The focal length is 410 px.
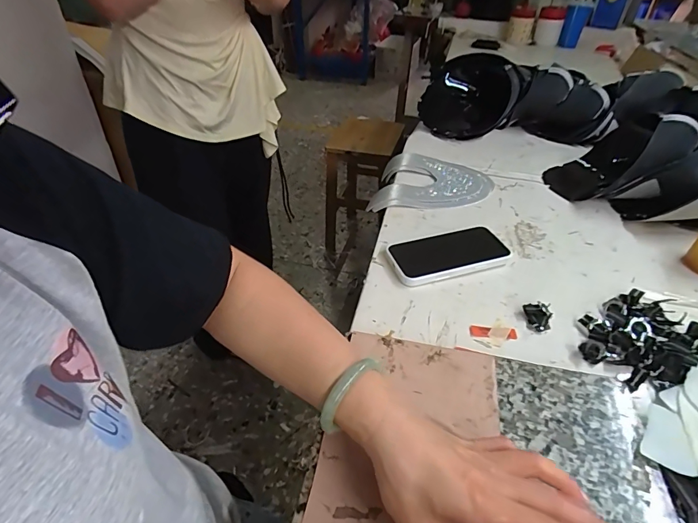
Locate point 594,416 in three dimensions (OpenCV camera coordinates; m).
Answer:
(0.221, 0.140, 0.369)

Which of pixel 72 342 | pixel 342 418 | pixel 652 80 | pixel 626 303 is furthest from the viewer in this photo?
pixel 652 80

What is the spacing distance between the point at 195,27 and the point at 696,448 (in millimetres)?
906

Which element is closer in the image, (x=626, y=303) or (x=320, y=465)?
(x=320, y=465)

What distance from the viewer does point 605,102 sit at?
852 millimetres

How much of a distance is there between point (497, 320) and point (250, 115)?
2.181 feet

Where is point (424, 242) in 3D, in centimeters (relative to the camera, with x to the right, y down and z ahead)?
(11.0, -2.8, 59.1)

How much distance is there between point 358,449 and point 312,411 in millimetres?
883

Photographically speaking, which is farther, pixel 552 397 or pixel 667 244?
pixel 667 244

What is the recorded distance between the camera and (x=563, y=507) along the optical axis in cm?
26.7

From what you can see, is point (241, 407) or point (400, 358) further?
point (241, 407)

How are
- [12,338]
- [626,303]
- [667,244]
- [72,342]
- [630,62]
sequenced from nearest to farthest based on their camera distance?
[12,338], [72,342], [626,303], [667,244], [630,62]

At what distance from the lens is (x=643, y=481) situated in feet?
1.063

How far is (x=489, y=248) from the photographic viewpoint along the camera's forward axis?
22.49 inches

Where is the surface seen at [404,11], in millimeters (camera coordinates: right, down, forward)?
(255, -1141, 1871)

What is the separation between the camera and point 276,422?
3.737ft

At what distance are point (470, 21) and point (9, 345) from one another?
81.92 inches

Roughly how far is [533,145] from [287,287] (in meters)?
0.762

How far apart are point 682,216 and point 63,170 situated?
2.539 feet

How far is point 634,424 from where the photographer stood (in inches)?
14.40

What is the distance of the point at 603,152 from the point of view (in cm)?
79.1

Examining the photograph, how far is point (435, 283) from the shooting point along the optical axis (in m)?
0.536

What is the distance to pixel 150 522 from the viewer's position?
0.718 ft
